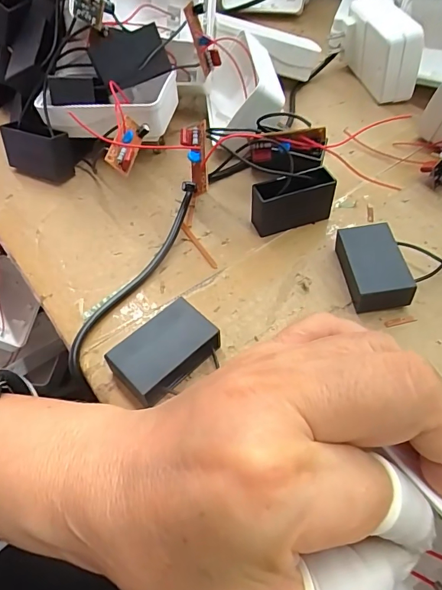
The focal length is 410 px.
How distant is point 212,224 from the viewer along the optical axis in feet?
0.874

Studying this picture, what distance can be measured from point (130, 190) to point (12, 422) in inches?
6.96

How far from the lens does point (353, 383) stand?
0.104m

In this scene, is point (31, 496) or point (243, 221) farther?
point (243, 221)

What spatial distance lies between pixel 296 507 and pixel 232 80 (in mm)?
330

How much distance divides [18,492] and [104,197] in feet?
0.650

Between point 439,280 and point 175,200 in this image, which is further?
point 175,200

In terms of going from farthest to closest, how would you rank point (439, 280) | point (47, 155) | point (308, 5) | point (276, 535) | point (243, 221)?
point (308, 5)
point (47, 155)
point (243, 221)
point (439, 280)
point (276, 535)

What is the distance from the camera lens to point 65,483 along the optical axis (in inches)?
5.17

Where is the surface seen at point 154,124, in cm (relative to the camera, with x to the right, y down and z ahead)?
(-4.4, -11.3, 27.4)

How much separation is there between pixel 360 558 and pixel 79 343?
155mm

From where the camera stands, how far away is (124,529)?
0.113 meters

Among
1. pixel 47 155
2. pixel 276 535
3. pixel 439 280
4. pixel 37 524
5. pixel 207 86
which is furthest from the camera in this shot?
pixel 207 86

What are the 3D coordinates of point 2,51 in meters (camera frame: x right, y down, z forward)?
(-0.165, -0.184, 0.312)

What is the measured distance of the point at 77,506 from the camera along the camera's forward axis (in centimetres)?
12.6

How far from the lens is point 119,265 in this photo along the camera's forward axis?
0.246m

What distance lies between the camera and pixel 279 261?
0.812ft

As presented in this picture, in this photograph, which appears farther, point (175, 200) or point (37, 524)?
point (175, 200)

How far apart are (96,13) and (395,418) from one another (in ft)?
0.891

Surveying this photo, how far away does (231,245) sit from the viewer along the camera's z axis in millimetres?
255

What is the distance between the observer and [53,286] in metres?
0.237

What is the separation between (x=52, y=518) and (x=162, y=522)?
4.7cm

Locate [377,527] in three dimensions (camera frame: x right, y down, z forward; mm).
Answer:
(39, 59, 104)
